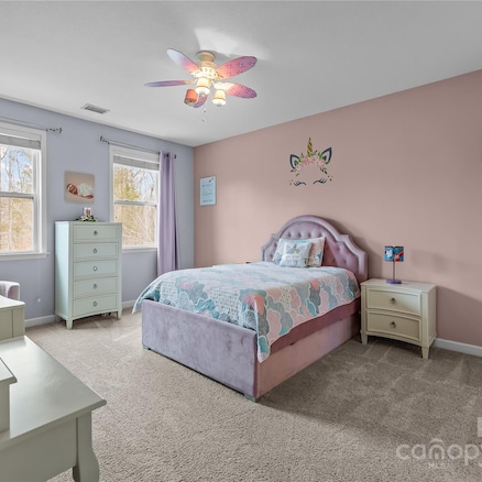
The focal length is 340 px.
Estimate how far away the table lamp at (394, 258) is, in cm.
318.4
